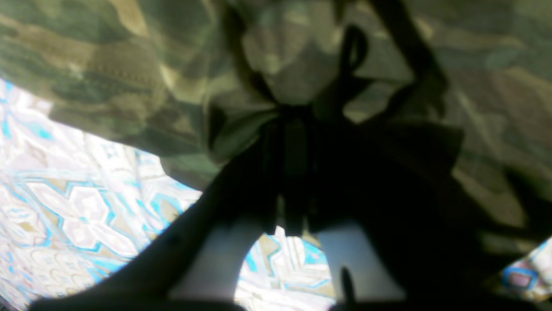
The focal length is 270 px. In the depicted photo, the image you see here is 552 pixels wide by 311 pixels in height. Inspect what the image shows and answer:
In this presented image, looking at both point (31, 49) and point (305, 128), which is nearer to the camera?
point (305, 128)

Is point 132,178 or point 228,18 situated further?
point 132,178

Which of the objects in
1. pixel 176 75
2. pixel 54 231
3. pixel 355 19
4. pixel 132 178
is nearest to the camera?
pixel 355 19

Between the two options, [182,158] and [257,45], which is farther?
[182,158]

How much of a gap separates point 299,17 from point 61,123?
137 millimetres

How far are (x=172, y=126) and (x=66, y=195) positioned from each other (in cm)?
12.8

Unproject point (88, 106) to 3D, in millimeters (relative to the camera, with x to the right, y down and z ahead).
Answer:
(-85, -23, 128)

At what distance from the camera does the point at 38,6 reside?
0.111m

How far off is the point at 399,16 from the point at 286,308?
179 millimetres

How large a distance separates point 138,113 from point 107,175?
0.212 feet

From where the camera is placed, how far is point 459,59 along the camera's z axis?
0.074m

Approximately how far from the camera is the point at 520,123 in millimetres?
77

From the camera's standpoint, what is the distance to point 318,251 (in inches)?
5.50

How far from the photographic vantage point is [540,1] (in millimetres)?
64

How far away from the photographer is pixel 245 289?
0.186 m

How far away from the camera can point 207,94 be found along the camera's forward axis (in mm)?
104

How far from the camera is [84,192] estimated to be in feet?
0.593

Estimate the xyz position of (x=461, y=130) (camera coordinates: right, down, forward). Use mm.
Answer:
(60, -8, 83)

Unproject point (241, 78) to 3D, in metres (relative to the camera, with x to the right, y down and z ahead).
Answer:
(-0.012, -0.027, 0.097)

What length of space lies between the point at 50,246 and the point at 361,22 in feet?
0.970

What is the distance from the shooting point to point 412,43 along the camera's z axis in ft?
0.246

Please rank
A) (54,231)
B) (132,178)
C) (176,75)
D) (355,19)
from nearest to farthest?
(355,19) < (176,75) < (132,178) < (54,231)

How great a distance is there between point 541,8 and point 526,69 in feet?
0.051
